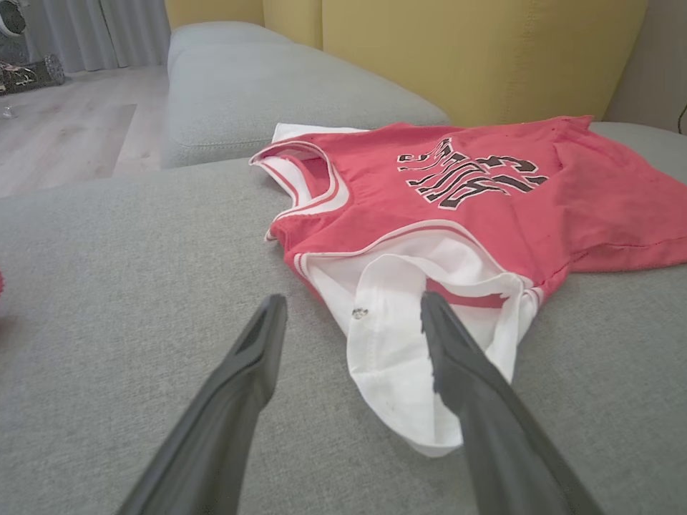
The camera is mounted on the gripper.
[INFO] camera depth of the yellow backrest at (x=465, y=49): 0.702 meters.
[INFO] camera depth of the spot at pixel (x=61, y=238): 0.270 meters.
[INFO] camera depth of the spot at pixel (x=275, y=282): 0.222 meters.
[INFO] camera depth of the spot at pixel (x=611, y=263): 0.233 meters.
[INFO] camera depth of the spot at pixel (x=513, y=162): 0.357 meters.
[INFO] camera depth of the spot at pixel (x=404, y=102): 0.726 meters.
